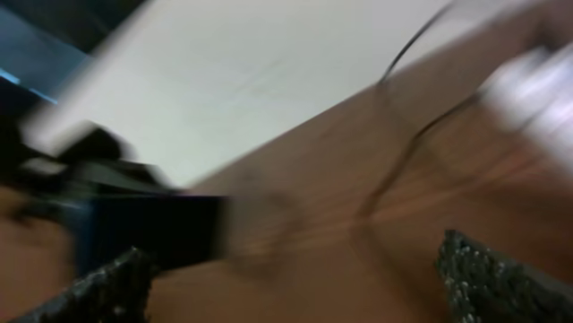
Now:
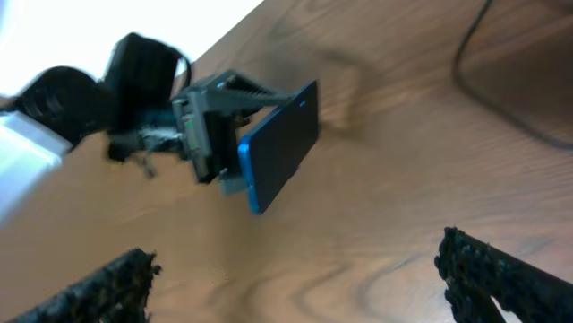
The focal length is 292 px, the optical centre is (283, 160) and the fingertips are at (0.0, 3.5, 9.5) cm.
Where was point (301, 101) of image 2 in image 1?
[186, 201]
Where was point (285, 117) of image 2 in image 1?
[154, 203]
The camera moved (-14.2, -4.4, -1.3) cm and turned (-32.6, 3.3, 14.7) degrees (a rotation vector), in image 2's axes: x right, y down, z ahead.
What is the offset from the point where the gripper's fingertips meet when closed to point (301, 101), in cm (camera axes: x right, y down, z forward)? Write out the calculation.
In image 1: (186, 201)
Lens distortion: small
With the camera's turn undone = (186, 201) rotated by (32.6, -3.3, -14.7) degrees = (152, 57)
Shift in x = 152 - 301 = -149 px
Pixels from centre = 152 - 283 = -131 px
Depth = (focal length * move right - pixels from centre * move ahead) / shift = (292 * (-14.2) - (-131) * (-1.3)) / (-149) = (-4146.4 - 170.3) / (-149) = -4316.7 / (-149) = 29.0 cm
Right of the camera = (x - centre x) * depth / focal length = (301 - 283) * 29.0 / 292 = 1.8 cm
Down from the camera = (y - centre y) * depth / focal length = (101 - 160) * 29.0 / 292 = -5.9 cm
From the fingertips = (right, down, depth) - fingertips = (1.8, -5.9, 29.0) - (0.0, 3.5, 9.5) = (1.8, -9.4, 19.5) cm
Between the fingers? no
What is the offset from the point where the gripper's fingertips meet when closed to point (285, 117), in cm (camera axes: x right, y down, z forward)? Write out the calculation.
In image 1: (154, 203)
Lens distortion: small
With the camera's turn undone = (154, 203) rotated by (32.6, -3.3, -14.7) degrees = (120, 68)
Shift in x = 120 - 285 = -165 px
Pixels from centre = 120 - 283 = -163 px
Depth = (focal length * move right - pixels from centre * move ahead) / shift = (292 * (-14.2) - (-163) * (-1.3)) / (-165) = (-4146.4 - 211.9) / (-165) = -4358.3 / (-165) = 26.4 cm
Right of the camera = (x - centre x) * depth / focal length = (285 - 283) * 26.4 / 292 = 0.2 cm
Down from the camera = (y - centre y) * depth / focal length = (117 - 160) * 26.4 / 292 = -3.9 cm
From the fingertips = (right, down, depth) - fingertips = (0.2, -3.9, 26.4) - (0.0, 3.5, 9.5) = (0.2, -7.4, 16.9) cm
Between the fingers? no
